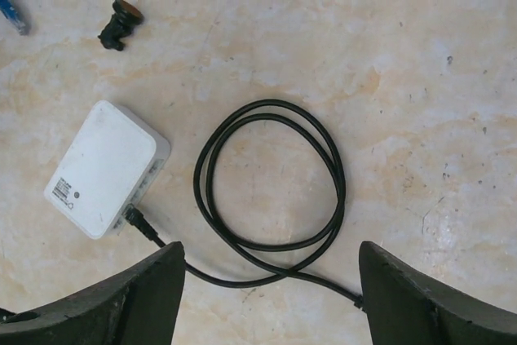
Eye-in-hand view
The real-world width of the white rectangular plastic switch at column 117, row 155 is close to 7.2 centimetres.
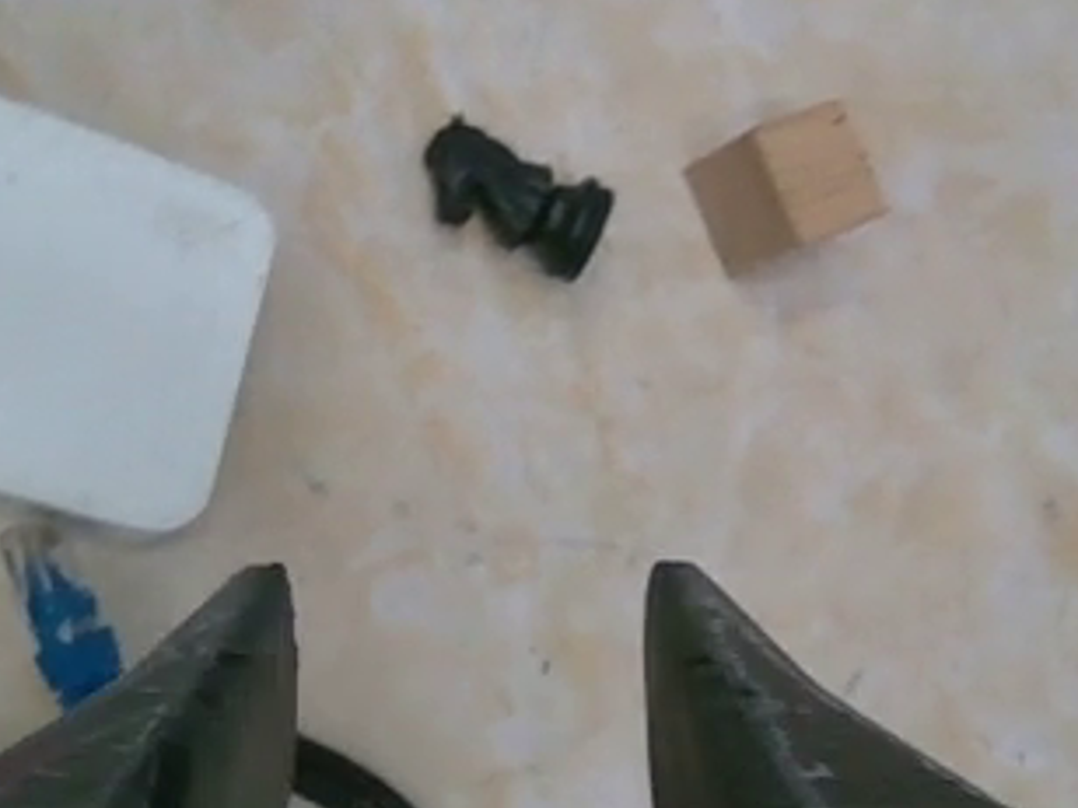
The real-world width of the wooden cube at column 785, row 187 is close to 4.0 centimetres.
